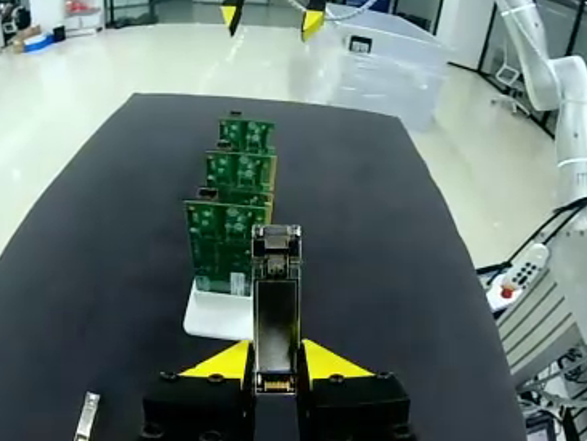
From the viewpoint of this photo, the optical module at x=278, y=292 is 13 centimetres away.
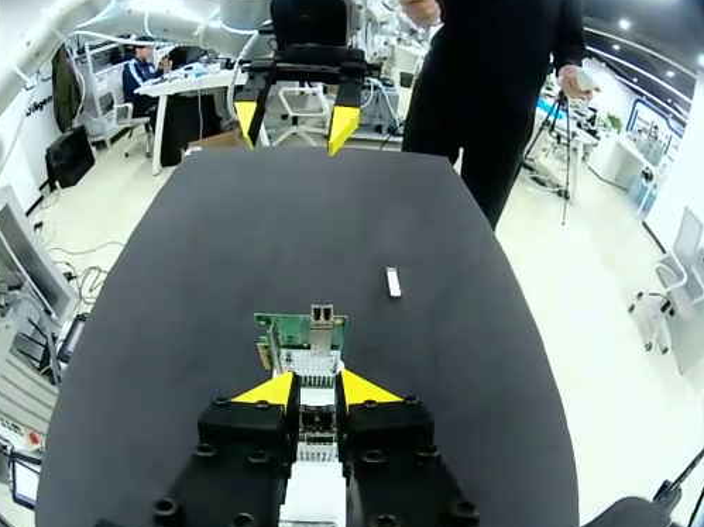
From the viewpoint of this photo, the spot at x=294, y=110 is 221 centimetres away.
